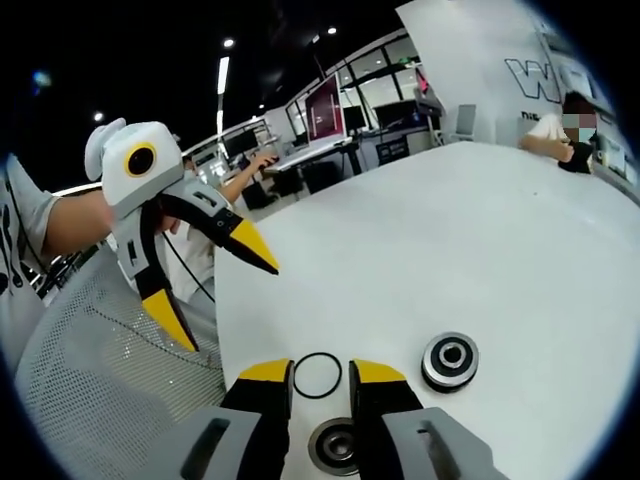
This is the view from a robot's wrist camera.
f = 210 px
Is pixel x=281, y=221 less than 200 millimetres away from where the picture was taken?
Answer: no
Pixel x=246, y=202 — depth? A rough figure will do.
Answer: about 3295 millimetres
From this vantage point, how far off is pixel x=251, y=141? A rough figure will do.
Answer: about 2739 millimetres
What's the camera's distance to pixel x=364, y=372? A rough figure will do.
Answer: about 90 millimetres
